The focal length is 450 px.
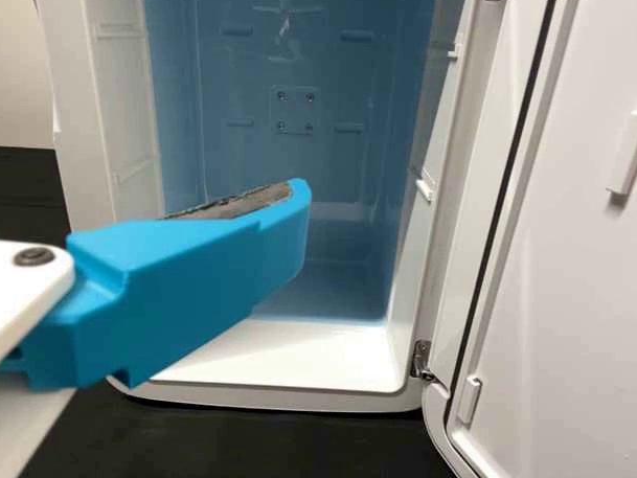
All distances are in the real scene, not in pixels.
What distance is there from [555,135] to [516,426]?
174mm

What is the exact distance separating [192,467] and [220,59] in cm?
33.9

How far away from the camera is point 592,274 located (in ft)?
0.739

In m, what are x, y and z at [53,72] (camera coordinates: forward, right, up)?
(0.280, -0.162, 0.102)

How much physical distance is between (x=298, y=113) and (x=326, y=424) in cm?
27.9

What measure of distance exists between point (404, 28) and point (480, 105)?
0.157 meters

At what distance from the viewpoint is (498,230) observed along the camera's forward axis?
272 mm

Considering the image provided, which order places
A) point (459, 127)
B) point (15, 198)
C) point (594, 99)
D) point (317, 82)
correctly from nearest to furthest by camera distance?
point (594, 99)
point (459, 127)
point (317, 82)
point (15, 198)

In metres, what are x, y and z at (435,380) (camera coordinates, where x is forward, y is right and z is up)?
(0.350, 0.090, -0.108)

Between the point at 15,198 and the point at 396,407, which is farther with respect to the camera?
the point at 15,198

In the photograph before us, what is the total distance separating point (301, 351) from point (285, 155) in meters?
0.193

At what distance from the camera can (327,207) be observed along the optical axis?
18.86 inches

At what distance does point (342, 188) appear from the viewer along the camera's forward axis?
1.542ft

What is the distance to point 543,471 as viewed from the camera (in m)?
0.266

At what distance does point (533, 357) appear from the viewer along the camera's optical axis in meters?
0.265

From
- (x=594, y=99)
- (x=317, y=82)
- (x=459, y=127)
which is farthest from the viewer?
(x=317, y=82)

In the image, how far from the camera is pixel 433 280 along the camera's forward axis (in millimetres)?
335

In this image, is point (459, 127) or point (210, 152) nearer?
point (459, 127)

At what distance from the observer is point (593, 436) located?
23.5 cm

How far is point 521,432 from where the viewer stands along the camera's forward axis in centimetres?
27.9

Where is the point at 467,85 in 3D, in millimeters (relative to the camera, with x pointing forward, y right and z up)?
(272, 87, 91)

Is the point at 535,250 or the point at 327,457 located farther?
the point at 327,457

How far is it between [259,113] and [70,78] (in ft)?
0.598
